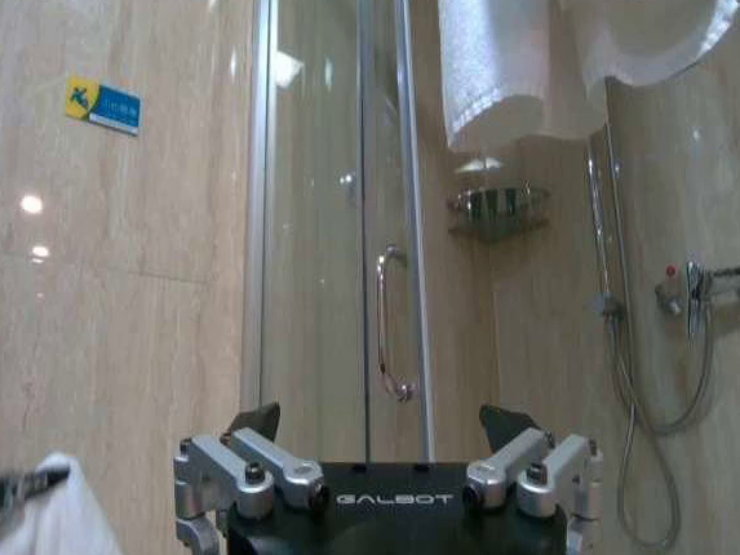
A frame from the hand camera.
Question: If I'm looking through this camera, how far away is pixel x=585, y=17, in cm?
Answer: Estimated at 47.3 centimetres.

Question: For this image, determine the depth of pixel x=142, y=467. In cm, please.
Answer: Looks like 72.1 centimetres.

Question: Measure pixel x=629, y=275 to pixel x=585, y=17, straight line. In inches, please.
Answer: I get 31.0 inches.

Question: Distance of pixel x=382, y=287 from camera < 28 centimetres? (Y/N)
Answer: N

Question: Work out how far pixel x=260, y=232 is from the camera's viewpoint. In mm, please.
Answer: I'd estimate 901 millimetres.

